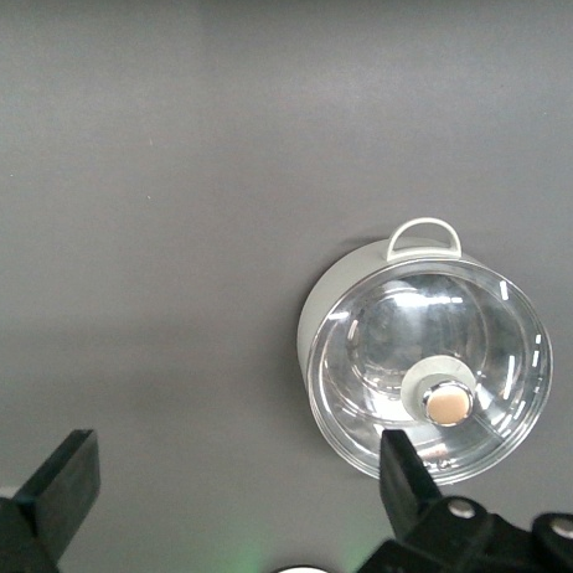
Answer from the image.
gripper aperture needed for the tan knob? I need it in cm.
4.3 cm
